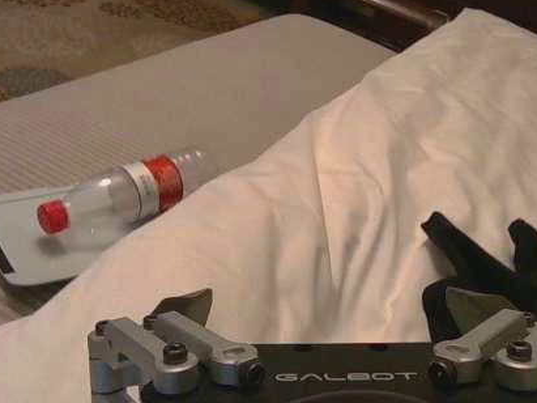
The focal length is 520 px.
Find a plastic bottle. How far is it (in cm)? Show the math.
Pixel: (133, 192)
Edge pixels: (40, 226), (212, 163)
Span in the image = √((212 - 40)² + (226 - 163)²) = 183 px
Physical span ≈ 20.6 cm
Depth = focal length × physical span / span in the image = 520 × 20.6 / 183 = 58.5 cm
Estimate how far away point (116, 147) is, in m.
0.716
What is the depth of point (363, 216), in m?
0.429
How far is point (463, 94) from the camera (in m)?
0.792
